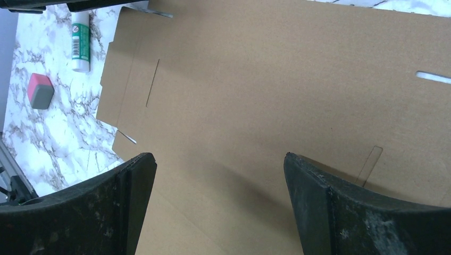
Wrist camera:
If you had to nudge the pink eraser out of the gripper's reach, which direction, left or right, in the camera frame would you nudge it?
left
If the pink eraser were slid straight up to the top edge of the photo, would it still be in the left half?
yes
